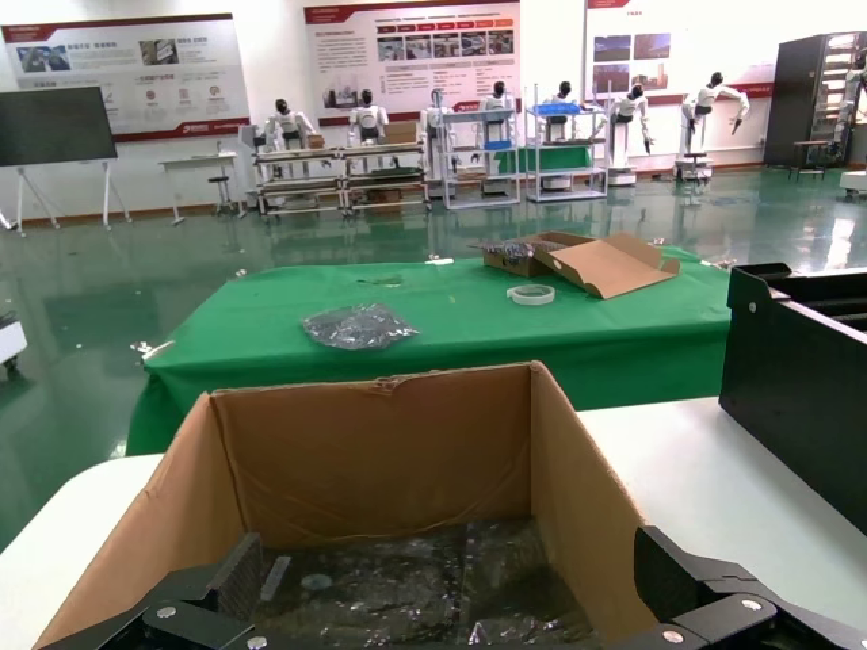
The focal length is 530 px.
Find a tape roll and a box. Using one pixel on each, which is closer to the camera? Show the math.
Tape roll: at (529, 294), depth ~ 108.5 cm
Box: at (305, 466), depth ~ 39.8 cm
Compare the depths: 39.8 < 108.5
Closer to the camera: box
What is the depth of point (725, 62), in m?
6.853
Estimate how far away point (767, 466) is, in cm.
49.9
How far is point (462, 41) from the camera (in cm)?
665.2
